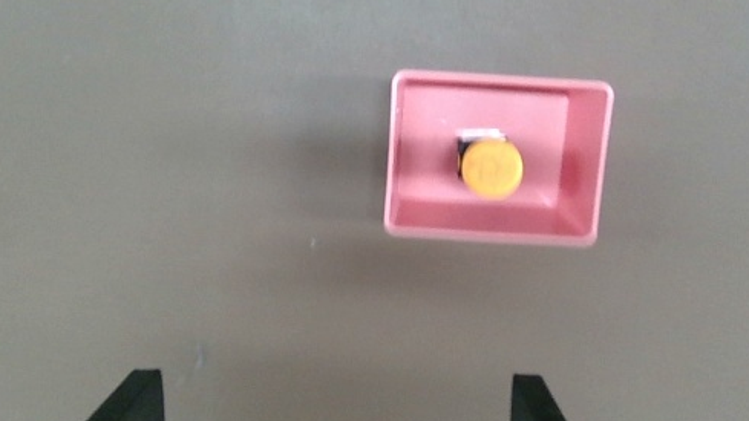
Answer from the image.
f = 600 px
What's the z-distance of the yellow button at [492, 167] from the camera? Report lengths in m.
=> 0.382 meters
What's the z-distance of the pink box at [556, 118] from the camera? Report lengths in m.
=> 0.458 meters
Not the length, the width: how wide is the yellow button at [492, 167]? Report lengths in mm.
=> 40 millimeters
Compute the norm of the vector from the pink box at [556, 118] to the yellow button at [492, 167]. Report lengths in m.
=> 0.107 meters
